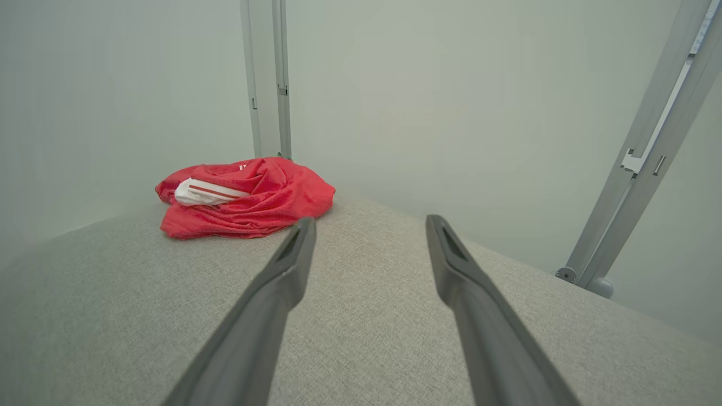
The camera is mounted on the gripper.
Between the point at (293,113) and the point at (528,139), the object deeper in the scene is the point at (293,113).
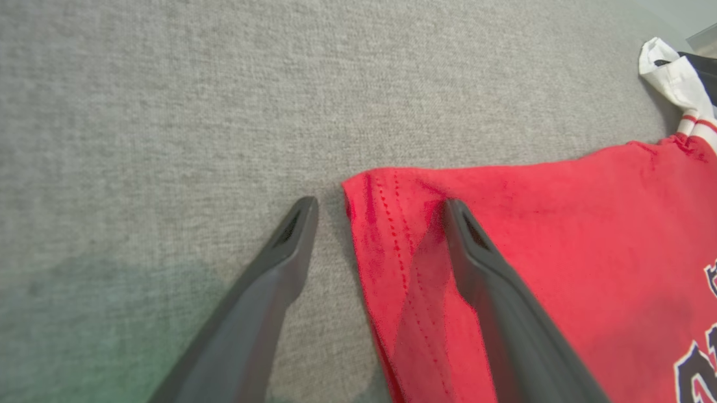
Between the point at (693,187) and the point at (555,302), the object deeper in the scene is the point at (693,187).
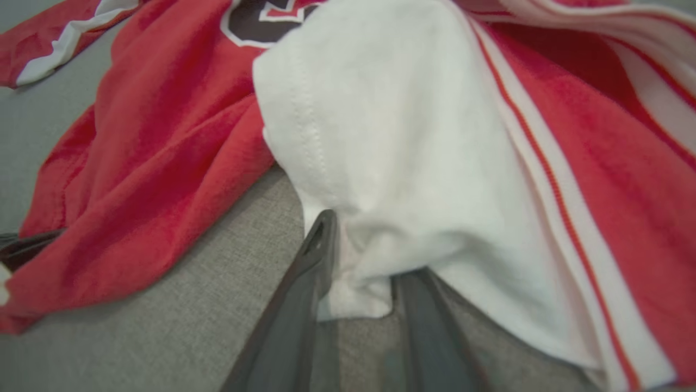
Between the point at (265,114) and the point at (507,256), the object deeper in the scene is the point at (265,114).
